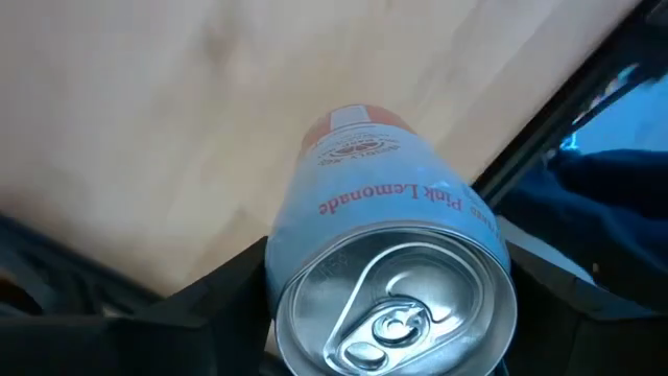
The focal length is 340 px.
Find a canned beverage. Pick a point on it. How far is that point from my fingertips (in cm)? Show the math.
Where the fingertips would meet: pixel (368, 250), depth ≈ 11.0 cm
Canned beverage: pixel (391, 282), depth ≈ 8.4 cm
Ahead = object depth − fingertip depth = 8.4 − 11.0 = -2.6 cm
Right of the fingertips ≈ 0.4 cm
Down from the fingertips ≈ 0.4 cm
Straight-line distance = √(ahead² + right² + down²) = √((-2.6)² + 0.4² + 0.4²) = 2.7 cm
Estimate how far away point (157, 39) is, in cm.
22.3
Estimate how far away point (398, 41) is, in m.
0.236
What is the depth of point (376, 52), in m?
0.238
